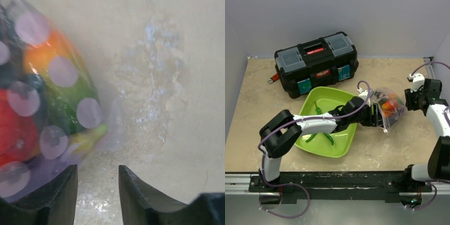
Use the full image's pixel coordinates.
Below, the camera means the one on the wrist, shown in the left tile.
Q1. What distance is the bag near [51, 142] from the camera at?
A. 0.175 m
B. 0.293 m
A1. A

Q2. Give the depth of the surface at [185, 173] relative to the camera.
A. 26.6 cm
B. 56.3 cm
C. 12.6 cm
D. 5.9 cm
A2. A

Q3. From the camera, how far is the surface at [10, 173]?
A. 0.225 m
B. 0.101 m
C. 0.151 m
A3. C

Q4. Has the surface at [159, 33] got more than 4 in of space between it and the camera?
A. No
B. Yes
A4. B

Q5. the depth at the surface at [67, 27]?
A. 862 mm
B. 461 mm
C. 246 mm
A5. C

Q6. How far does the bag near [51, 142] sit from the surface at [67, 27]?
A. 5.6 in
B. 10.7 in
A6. A

